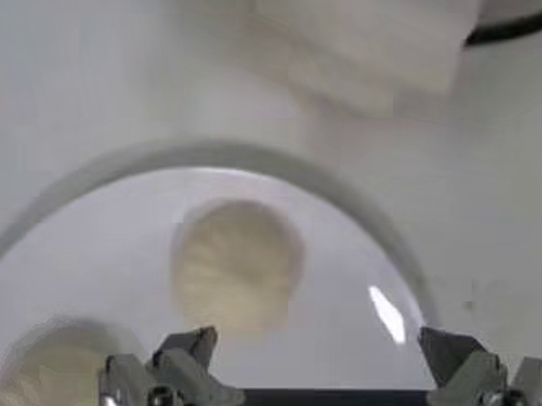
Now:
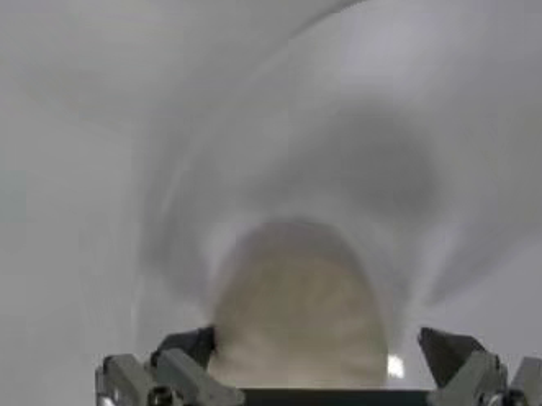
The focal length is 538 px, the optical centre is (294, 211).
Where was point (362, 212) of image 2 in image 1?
[137, 313]
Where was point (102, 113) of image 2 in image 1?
out of view
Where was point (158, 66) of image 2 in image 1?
out of view
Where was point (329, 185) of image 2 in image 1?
[114, 293]
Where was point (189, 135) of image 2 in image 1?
[9, 245]
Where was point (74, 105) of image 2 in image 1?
out of view
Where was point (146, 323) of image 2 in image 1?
out of view
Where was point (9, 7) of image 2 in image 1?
out of view
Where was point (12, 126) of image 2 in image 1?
out of view
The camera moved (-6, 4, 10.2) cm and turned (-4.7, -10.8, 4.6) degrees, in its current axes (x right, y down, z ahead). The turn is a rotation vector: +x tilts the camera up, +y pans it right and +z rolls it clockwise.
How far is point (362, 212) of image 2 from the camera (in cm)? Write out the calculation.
Same point in image 1: (137, 313)
Lens distortion: small
With the camera's turn undone = (137, 313) rotated by (4.7, 10.8, -4.6) degrees = (250, 273)
Shift in x = 250 − 362 = -112 px
Pixels from centre = 250 − 294 = -44 px
Depth = (focal length × move right − pixels from centre × move ahead) / shift = (538 × (-6) − (-44) × 10.2) / (-112) = (-3228 − (-448.8)) / (-112) = -2779.2 / (-112) = 24.8 cm
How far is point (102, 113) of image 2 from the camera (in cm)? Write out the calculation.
Same point in image 1: out of view, so can't triangulate
Depth by eye ≈ 25.6 cm
